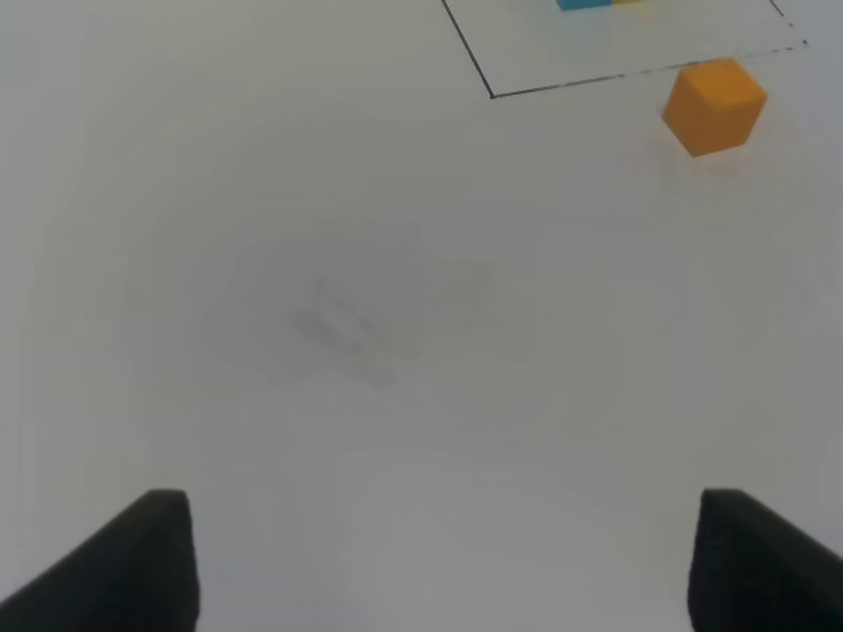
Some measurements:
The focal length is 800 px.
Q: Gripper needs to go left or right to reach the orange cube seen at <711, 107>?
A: Right
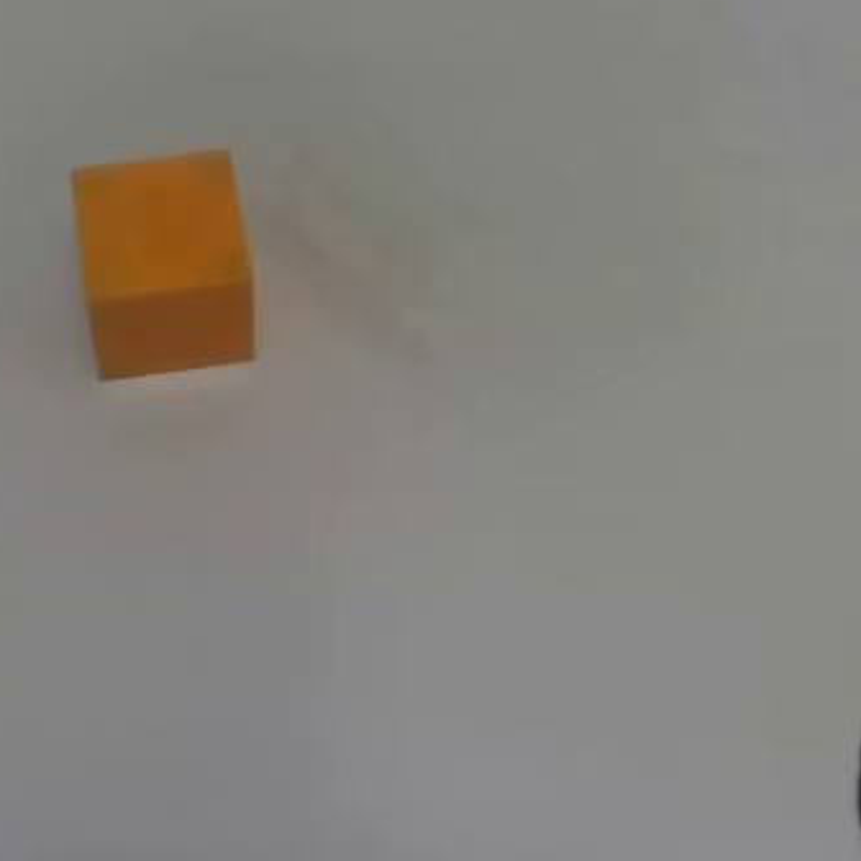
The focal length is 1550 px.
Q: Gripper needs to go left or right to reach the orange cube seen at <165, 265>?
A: Left
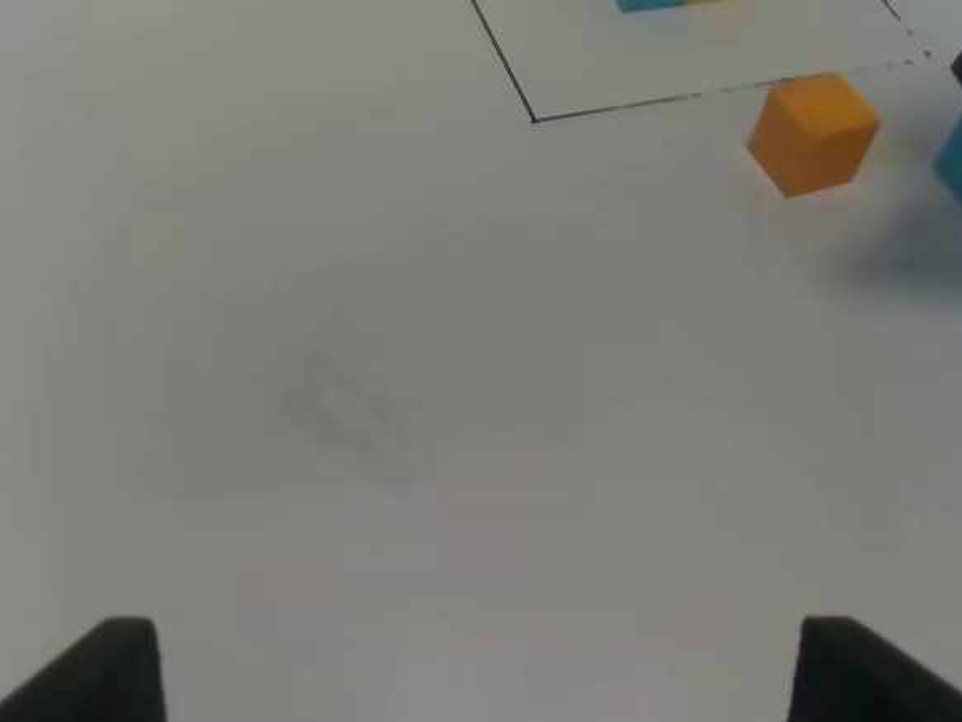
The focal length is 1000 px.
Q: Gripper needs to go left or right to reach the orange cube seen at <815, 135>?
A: Right
